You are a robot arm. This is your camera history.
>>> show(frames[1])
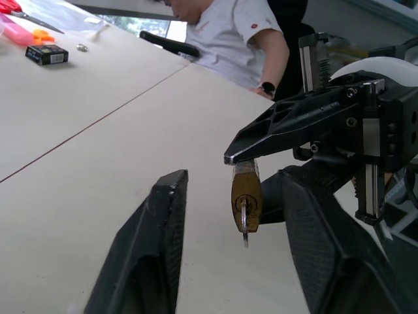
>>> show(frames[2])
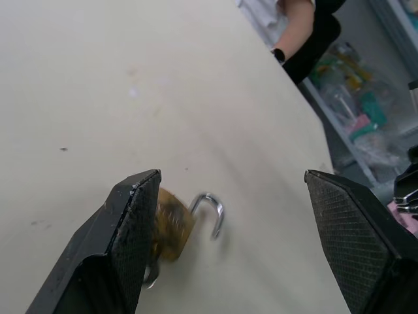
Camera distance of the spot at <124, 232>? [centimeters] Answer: 6.7 cm
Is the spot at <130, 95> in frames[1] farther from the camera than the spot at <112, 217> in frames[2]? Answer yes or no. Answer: yes
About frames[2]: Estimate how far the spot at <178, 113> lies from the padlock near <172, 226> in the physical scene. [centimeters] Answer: 8.9 cm
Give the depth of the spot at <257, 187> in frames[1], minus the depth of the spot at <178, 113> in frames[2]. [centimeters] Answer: -7.1 cm
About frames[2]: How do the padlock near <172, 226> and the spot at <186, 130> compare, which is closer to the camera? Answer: the padlock near <172, 226>
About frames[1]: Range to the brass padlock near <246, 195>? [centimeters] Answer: 10.5 cm
